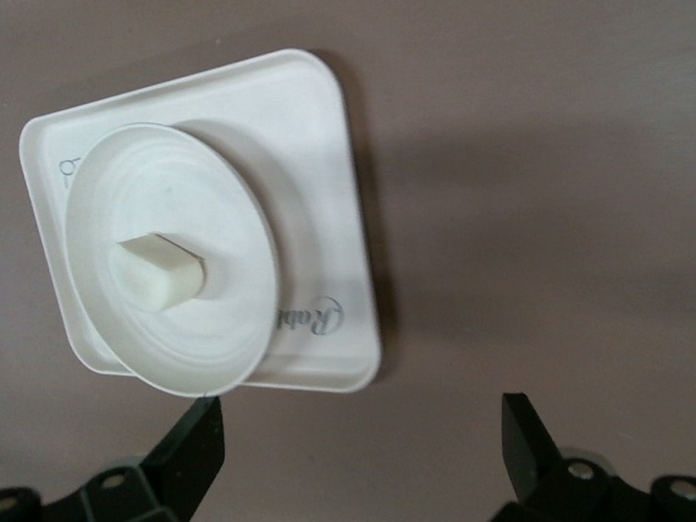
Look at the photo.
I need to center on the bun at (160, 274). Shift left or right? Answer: left
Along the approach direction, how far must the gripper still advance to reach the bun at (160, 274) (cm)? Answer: 15.9 cm
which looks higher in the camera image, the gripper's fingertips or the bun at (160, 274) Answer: the bun at (160, 274)
